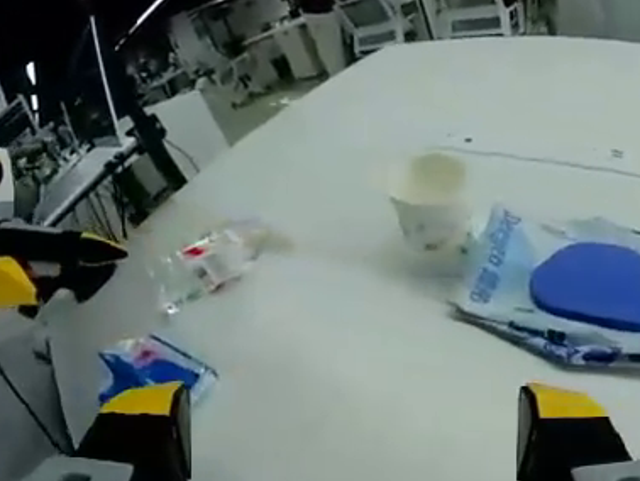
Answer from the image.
The estimated distance from the cup at (425, 190) to the blue tissue pack at (591, 292) is 158 mm.
The breadth of the cup at (425, 190) is about 52 mm.
Given the blue tissue pack at (591, 292) and the cup at (425, 190), the farther one from the lens is the cup.
